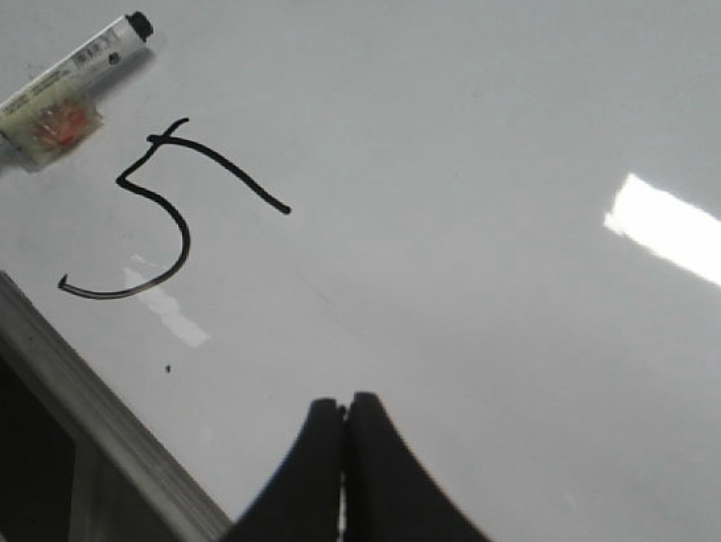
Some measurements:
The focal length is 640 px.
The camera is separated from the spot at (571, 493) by 9 inches.
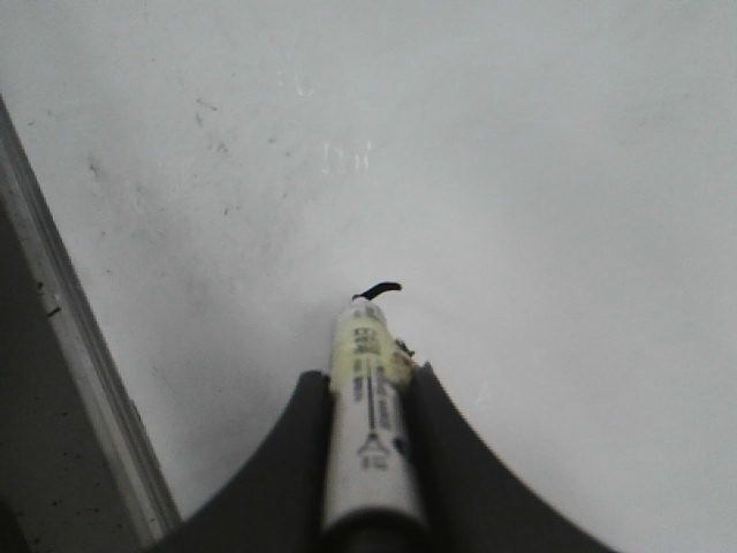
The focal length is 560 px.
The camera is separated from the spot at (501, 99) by 7 inches.
